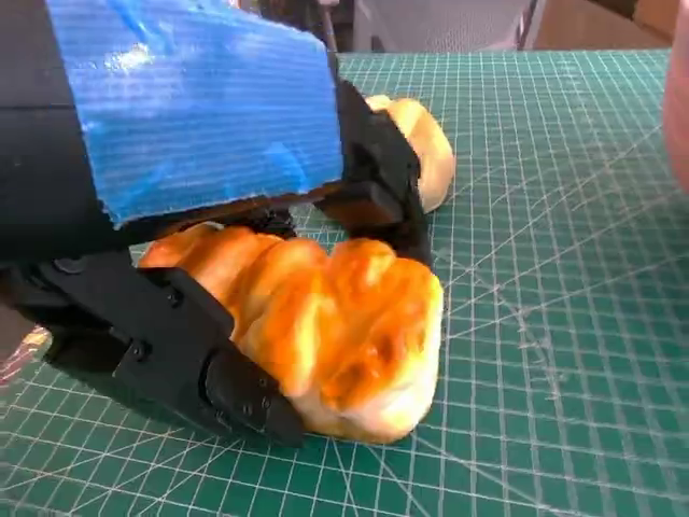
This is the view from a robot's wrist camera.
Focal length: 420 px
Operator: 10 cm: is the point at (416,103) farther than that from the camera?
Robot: Yes
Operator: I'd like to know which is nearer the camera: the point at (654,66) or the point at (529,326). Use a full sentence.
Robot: Checking the point at (654,66) against the point at (529,326), the one with less depth is the point at (529,326).
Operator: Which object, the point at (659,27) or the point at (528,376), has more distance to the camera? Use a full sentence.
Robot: Between the point at (659,27) and the point at (528,376), the one lying at greater depth is the point at (659,27).
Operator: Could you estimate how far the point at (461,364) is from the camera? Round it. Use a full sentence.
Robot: The depth of the point at (461,364) is 16 cm.
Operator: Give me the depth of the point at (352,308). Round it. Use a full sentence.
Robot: The point at (352,308) lies at roughly 12 cm from the camera.
